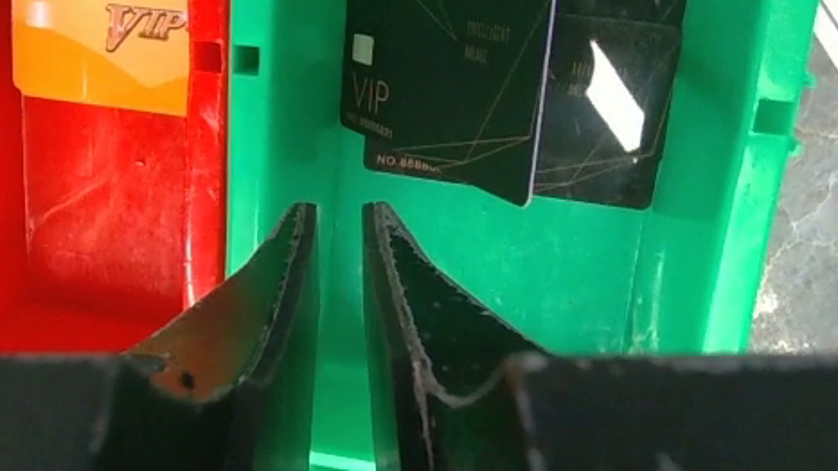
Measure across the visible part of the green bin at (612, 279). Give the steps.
True span ≈ 11.8 cm
Opposite edges: (228, 187), (770, 226)
Span in the image = √((770 − 228)² + (226 − 187)²) = 543 px
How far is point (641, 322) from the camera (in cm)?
22.5
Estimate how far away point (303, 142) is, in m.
0.208
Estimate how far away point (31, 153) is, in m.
0.285
